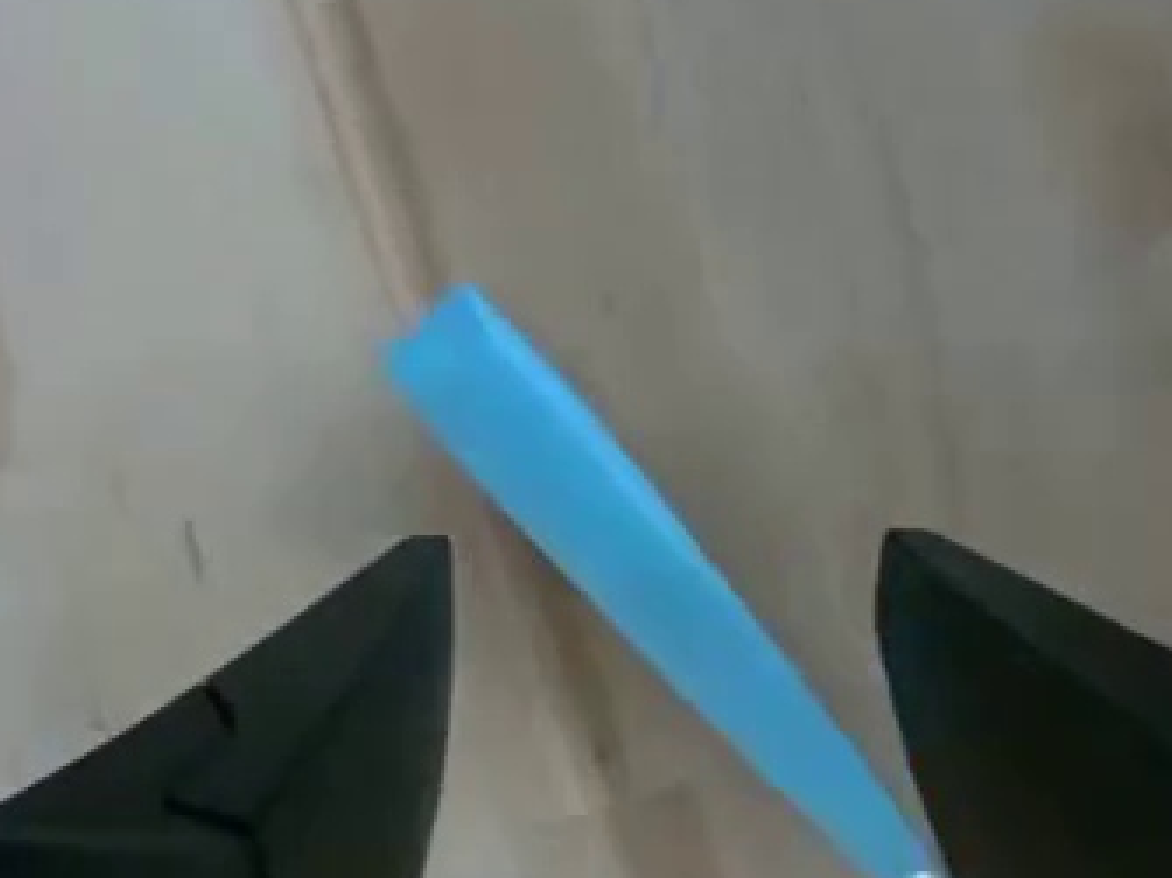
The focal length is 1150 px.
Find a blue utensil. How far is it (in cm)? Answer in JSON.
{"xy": [641, 585], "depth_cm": 13.9}
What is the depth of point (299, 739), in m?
0.068
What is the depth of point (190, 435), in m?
0.147
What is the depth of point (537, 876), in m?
0.142
